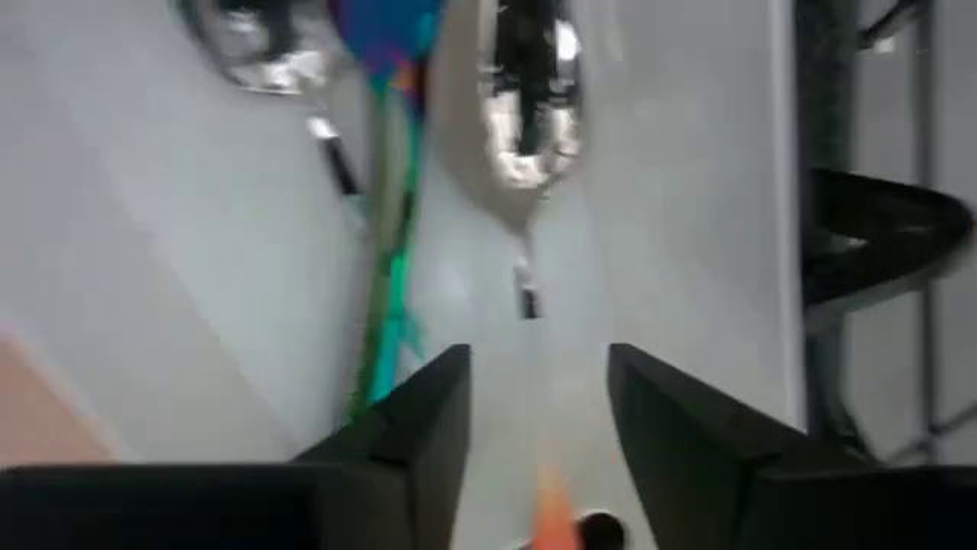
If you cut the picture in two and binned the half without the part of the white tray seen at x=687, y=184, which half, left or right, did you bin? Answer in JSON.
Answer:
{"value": "left"}
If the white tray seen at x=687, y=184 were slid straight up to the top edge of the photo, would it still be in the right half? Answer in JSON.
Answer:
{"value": "yes"}
